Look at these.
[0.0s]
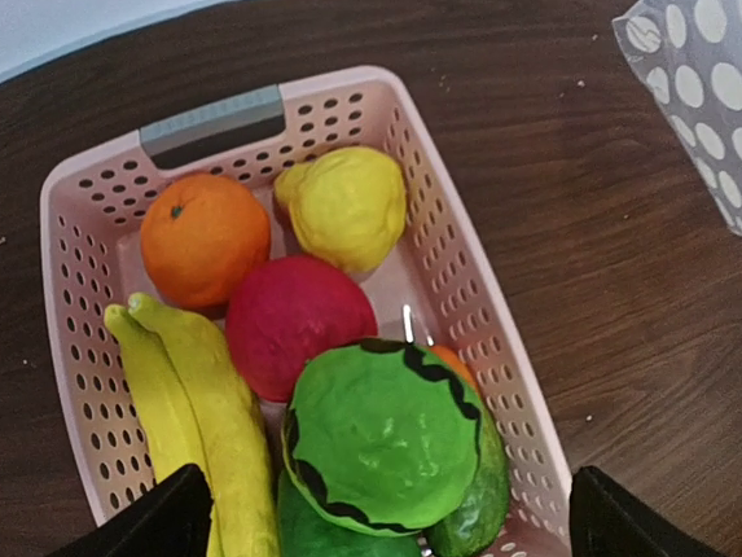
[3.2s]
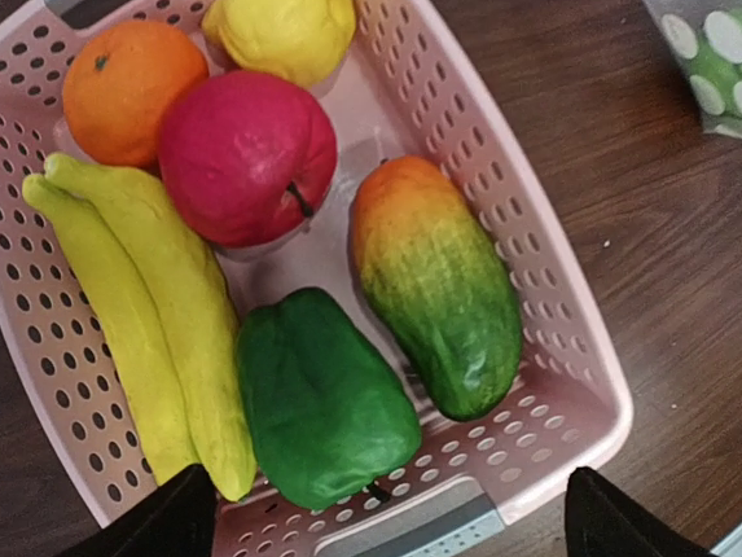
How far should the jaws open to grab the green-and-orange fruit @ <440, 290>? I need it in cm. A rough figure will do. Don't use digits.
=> six centimetres
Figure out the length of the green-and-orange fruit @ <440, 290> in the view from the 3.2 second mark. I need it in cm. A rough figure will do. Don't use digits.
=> eleven centimetres
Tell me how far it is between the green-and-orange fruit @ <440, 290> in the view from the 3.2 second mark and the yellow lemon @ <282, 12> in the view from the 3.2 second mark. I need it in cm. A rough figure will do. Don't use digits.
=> thirteen centimetres
